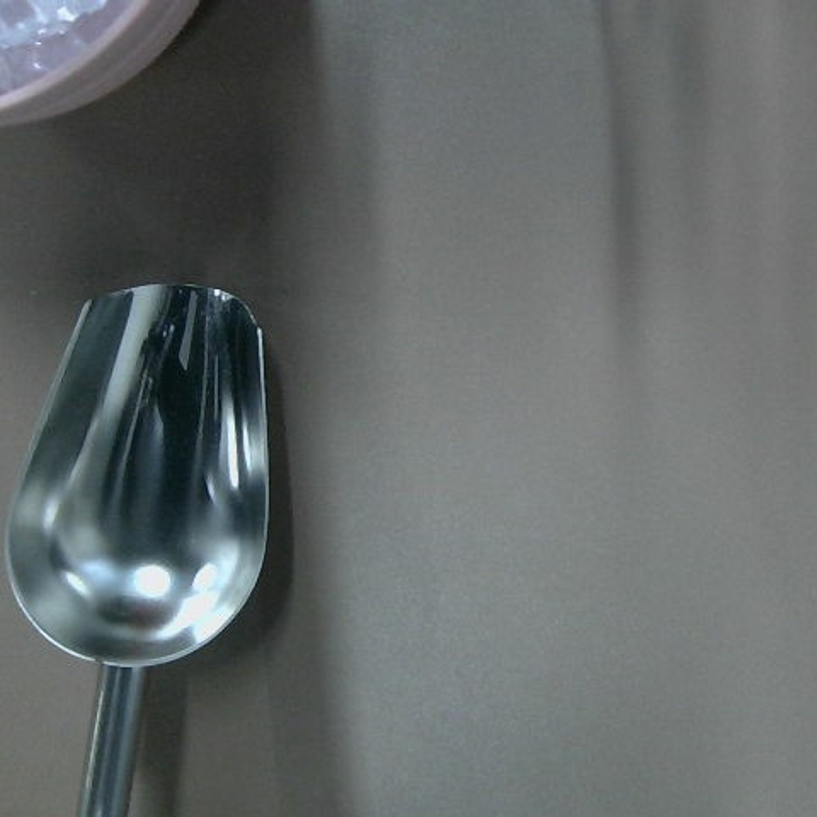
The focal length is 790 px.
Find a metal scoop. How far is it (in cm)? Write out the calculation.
Location: (147, 509)
Edge pixels: (5, 550), (266, 550)
Span in pixels = 266 - 5 = 261 px
Real span ≈ 9.5 cm
Depth = focal length · real span / span in pixels = 790 · 9.5 / 261 = 28.8 cm
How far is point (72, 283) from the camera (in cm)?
32.3
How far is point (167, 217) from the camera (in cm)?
32.1
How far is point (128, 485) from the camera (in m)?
0.303
